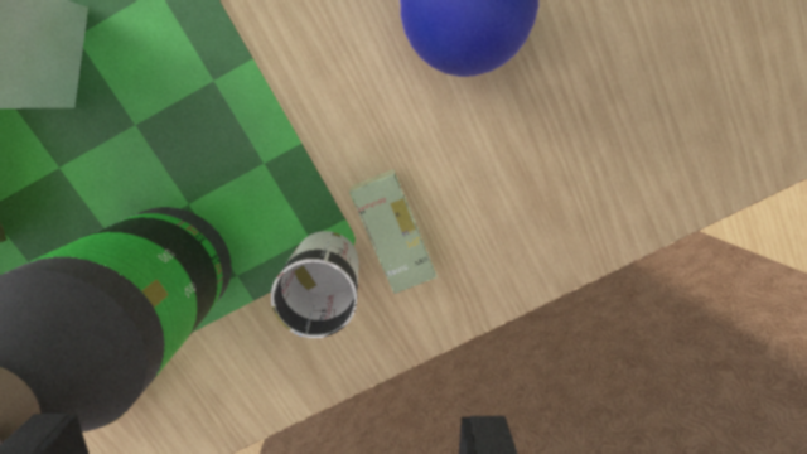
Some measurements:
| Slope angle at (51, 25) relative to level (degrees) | 90 |
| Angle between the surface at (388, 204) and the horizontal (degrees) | 0 |
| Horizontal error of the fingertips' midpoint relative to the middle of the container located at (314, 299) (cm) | 0.7 |
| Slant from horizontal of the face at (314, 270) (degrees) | 0 |
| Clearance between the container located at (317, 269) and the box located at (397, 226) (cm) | 1.1 |
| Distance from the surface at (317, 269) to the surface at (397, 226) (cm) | 4.9 |
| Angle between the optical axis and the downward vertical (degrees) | 15 |
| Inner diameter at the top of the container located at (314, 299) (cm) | 3.5 |
